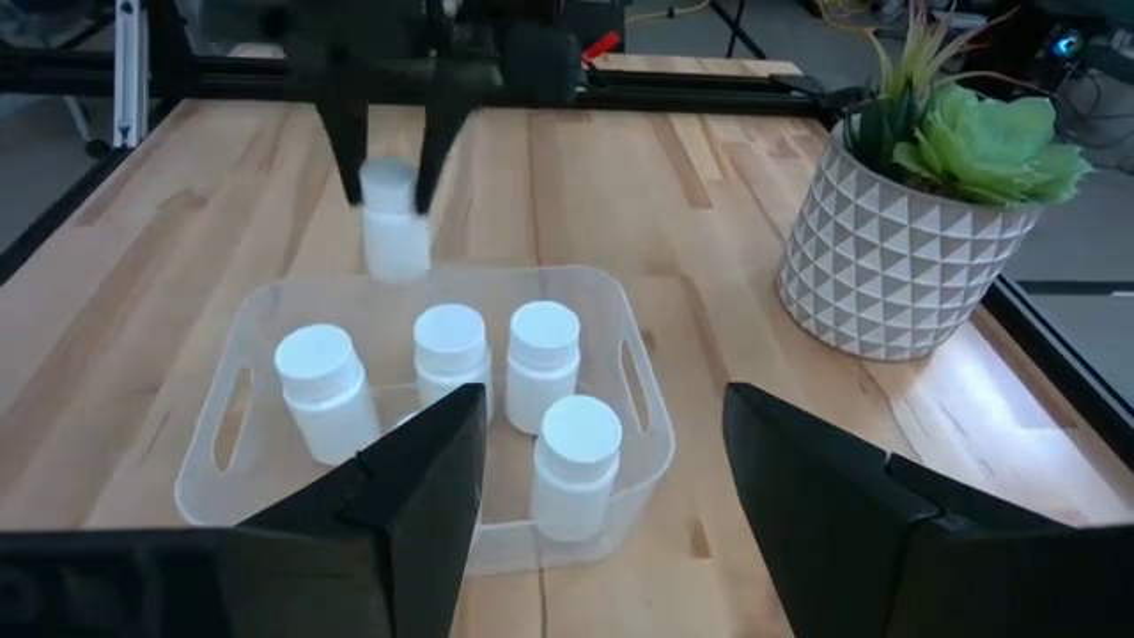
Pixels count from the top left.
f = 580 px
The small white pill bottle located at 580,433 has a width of 37 millimeters.
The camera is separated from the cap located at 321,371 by 269 millimeters.
